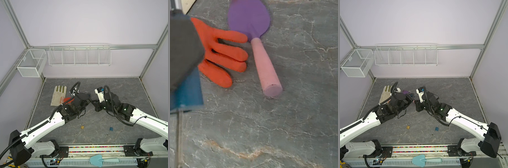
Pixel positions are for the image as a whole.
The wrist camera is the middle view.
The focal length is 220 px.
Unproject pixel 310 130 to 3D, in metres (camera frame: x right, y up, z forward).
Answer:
(0.067, -0.056, 0.352)

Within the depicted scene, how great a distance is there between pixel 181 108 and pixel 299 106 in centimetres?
29.8

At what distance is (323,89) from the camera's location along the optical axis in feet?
1.222

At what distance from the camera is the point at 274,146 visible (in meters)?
0.346

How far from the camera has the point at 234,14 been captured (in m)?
0.428

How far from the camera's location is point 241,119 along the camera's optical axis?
0.363 metres

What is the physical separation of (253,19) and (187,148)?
0.240 metres

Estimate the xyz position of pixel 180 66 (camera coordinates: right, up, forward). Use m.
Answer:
(-0.025, 0.005, 0.073)

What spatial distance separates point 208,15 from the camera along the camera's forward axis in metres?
0.448

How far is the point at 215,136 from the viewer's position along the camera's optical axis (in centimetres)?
35.6

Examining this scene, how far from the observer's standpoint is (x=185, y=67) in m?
0.074

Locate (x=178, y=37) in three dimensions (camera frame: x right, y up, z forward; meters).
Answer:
(-0.026, 0.015, 0.074)

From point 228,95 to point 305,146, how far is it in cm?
12.3

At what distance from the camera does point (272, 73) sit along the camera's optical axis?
0.351 metres

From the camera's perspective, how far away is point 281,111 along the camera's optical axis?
14.34 inches
